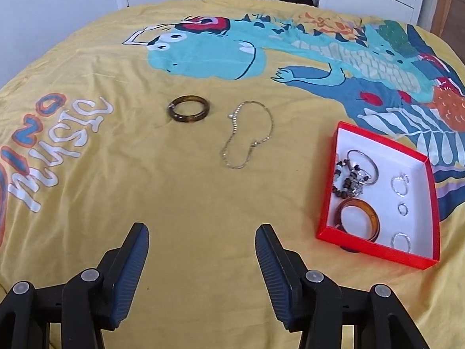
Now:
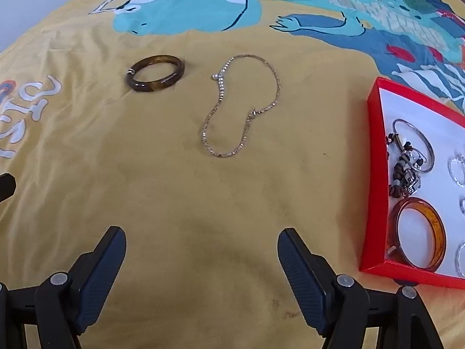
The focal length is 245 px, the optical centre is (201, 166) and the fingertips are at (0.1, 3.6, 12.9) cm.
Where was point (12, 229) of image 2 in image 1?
[88, 205]
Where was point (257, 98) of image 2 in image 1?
[257, 133]
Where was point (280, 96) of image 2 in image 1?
[272, 132]
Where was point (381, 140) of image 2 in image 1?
[332, 163]
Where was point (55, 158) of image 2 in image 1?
[119, 161]
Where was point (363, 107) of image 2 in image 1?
[328, 141]
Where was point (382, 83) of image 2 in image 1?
[343, 125]
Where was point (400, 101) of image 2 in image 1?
[355, 137]
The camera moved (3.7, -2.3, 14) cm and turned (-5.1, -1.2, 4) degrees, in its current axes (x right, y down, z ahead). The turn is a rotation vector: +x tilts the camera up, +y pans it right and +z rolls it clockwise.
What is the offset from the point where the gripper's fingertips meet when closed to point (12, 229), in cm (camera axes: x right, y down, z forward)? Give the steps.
Match in image 1: (88, 205)
Lens distortion: too large to triangulate
Depth by eye ≈ 18.5 cm
Right of the camera ≈ -19.1 cm
Down from the camera ≈ 6.3 cm
Offset = (right, down, depth) − fingertips = (-19.1, 6.3, 18.5) − (0.1, 3.6, 12.9) = (-19.2, 2.7, 5.6) cm
Would the fingertips close on that exact spot? no
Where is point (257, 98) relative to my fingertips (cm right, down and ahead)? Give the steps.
Match in image 1: (257, 133)
Lens distortion: small
Corrected for the turn = (257, 133) rotated by (5.1, 1.2, -4) degrees = (260, 106)
Parallax in y = 106 − 98 = 8 px, too small to triangulate
Depth by eye ≈ 25.5 cm
Right of the camera ≈ 6.1 cm
Down from the camera ≈ -7.4 cm
Offset = (right, down, depth) − fingertips = (6.1, -7.4, 25.5) − (0.1, 3.6, 12.9) = (6.0, -11.0, 12.6) cm
Would the fingertips close on that exact spot? no
